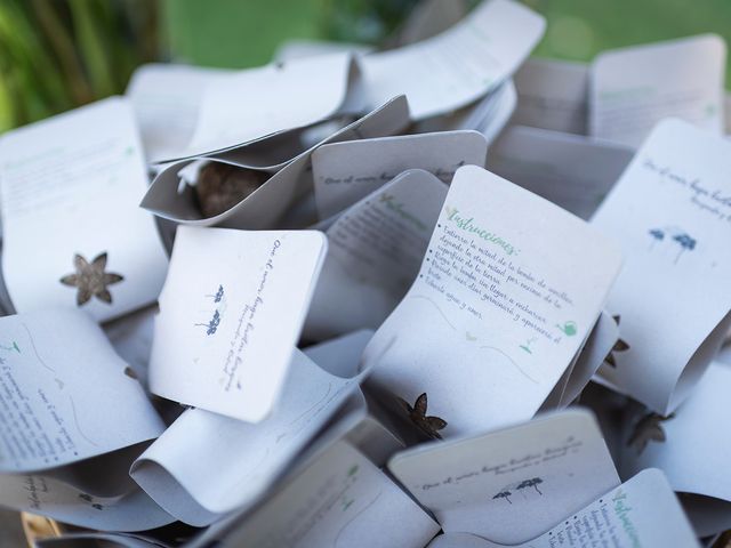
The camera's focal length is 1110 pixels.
The longest measurement of the seed paper card @ (491, 307) is around 3.7 inches.
From the image, the width of the brown wooden star ornament @ (91, 279) is estimated at 0.9 inches.
The estimated depth of the brown wooden star ornament @ (91, 279) from the camera is 17.6 inches.
The distance of the seed paper card @ (491, 307) from the brown wooden star ornament @ (91, 279) is about 6.5 inches.
The true width of the seed paper card @ (491, 307) is 2.5 inches.
